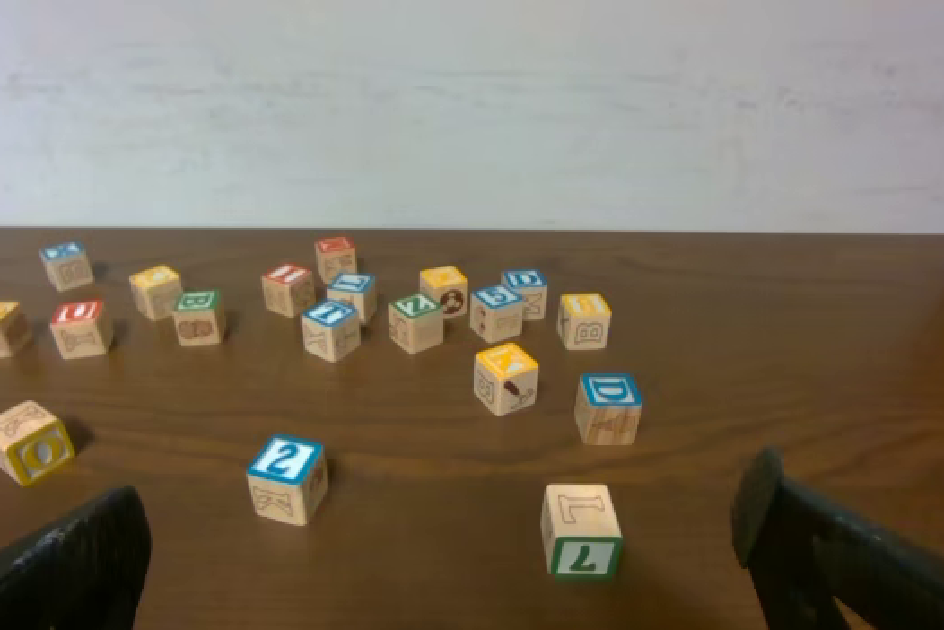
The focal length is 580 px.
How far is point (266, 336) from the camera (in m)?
0.447
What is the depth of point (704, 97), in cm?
54.7
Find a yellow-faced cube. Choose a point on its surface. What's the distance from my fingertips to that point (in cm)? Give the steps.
Where the fingertips would meet: at (433, 535), depth ≈ 9.5 cm
Yellow-faced cube: at (22, 433), depth ≈ 31.0 cm
Ahead = object depth − fingertip depth = 31.0 − 9.5 = 21.5 cm
Right of the fingertips ≈ -22.1 cm
Down from the fingertips ≈ 2.6 cm
Straight-line distance = √(ahead² + right² + down²) = √(21.5² + (-22.1)² + 2.6²) = 30.9 cm
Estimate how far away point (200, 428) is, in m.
0.360
